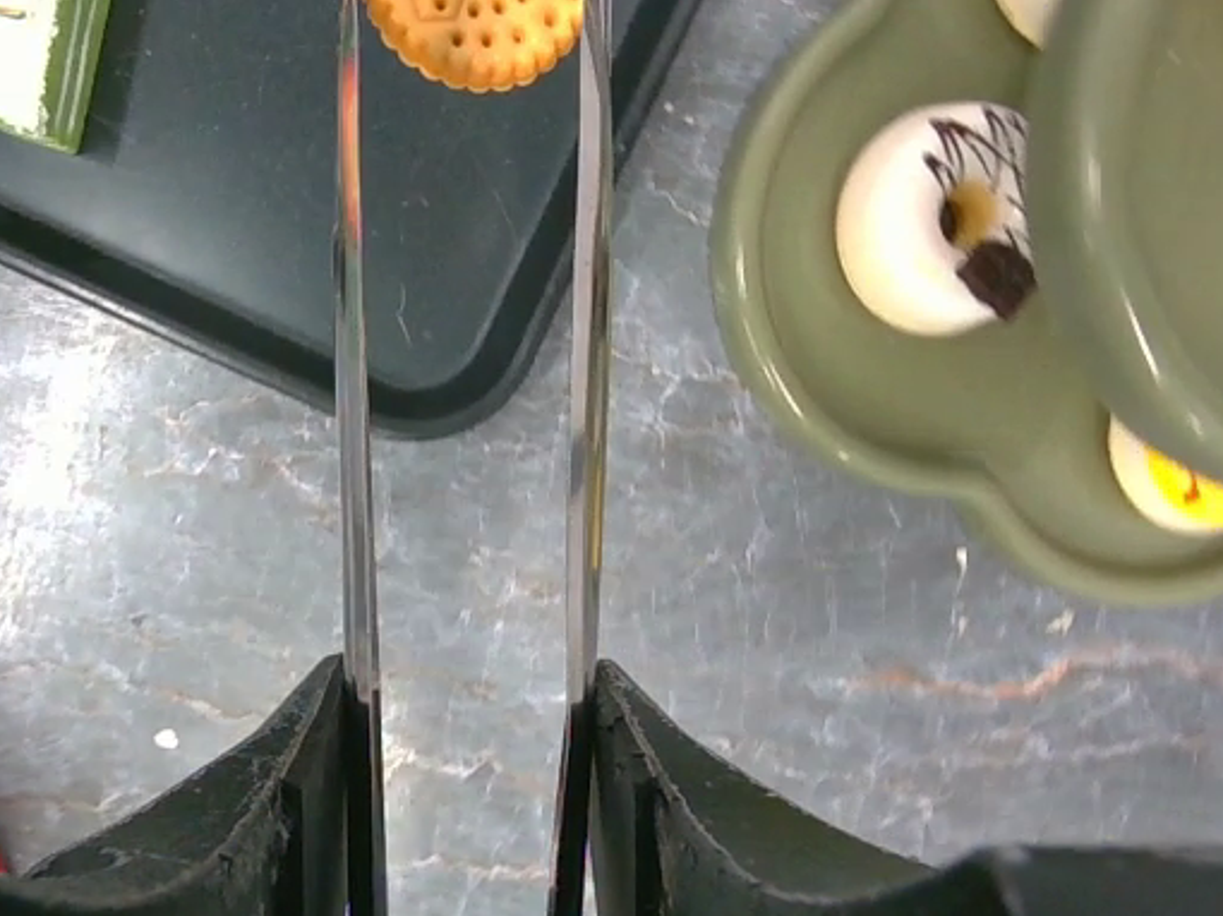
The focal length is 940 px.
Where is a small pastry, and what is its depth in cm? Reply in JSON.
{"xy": [931, 200], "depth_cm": 27.5}
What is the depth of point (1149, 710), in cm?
35.3
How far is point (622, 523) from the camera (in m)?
0.323
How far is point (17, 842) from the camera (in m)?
0.331
